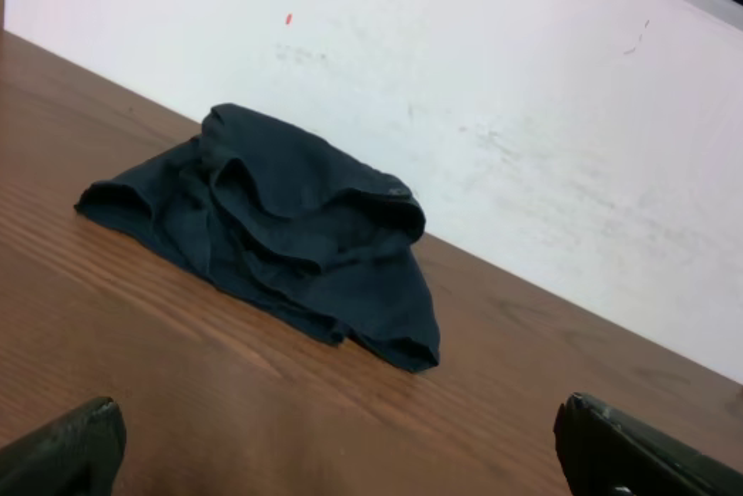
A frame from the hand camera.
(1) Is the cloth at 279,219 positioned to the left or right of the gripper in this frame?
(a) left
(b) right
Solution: (a) left
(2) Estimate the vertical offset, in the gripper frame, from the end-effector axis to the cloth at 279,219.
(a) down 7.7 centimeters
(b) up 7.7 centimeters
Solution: (a) down 7.7 centimeters
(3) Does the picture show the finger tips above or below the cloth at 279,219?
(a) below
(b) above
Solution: (a) below
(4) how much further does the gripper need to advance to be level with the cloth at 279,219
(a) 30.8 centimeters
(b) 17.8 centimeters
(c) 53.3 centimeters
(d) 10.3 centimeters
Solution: (a) 30.8 centimeters
